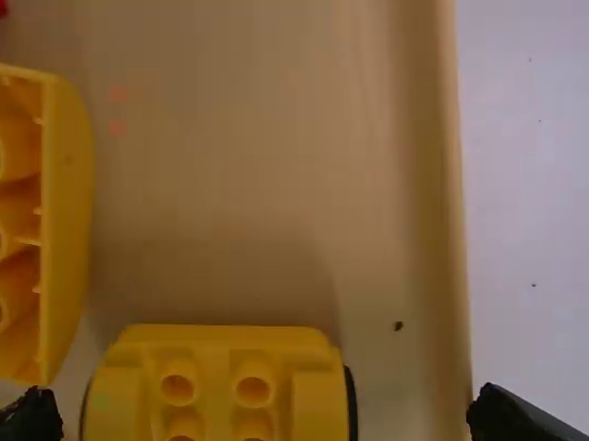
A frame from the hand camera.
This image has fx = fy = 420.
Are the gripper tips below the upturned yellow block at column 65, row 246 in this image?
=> Yes
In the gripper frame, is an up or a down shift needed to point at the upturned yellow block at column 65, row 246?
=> Up
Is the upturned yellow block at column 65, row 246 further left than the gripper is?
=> Yes
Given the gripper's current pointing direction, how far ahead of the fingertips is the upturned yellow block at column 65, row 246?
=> ~7 mm
